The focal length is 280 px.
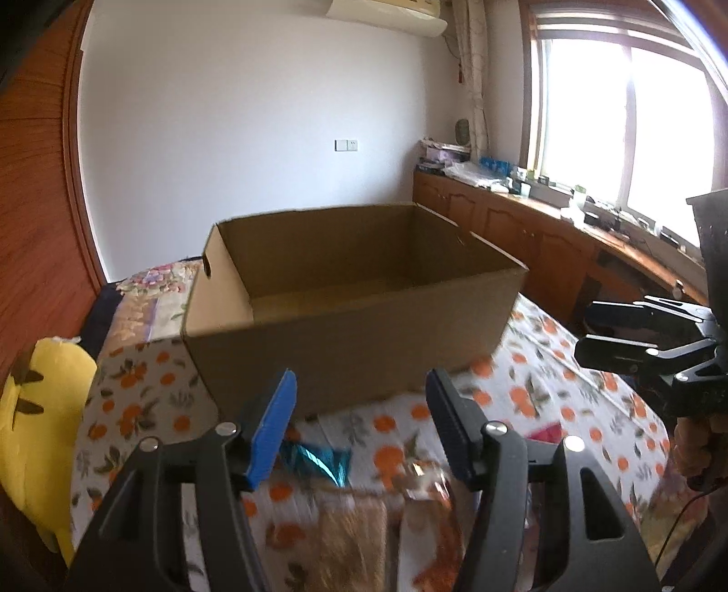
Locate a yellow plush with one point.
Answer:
[41,424]

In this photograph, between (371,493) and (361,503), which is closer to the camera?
(361,503)

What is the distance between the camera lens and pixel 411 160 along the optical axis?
2.01 metres

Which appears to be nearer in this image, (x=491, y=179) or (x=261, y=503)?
(x=261, y=503)

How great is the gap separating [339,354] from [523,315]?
12.66 inches

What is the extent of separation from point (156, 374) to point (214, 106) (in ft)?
5.82

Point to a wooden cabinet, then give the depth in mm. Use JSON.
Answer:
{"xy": [523, 223], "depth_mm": 1291}

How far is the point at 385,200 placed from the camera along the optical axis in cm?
211.7

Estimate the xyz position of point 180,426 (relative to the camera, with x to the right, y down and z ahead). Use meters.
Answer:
(-0.176, 0.120, 0.210)

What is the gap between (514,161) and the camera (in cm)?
157.4

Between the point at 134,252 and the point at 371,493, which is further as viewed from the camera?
the point at 134,252

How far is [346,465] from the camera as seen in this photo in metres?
0.20

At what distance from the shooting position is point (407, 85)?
1.64 meters

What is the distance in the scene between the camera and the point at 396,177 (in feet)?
6.72

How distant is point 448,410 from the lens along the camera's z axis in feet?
0.27

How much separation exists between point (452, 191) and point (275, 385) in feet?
6.37

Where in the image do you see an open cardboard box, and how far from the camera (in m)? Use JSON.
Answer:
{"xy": [355, 314], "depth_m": 0.183}

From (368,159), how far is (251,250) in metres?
1.83

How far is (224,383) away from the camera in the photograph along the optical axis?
0.579 feet

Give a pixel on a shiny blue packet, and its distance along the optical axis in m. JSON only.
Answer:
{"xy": [318, 460], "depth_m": 0.188}

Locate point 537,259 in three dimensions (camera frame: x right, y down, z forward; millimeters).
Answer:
(929, -224, 1266)
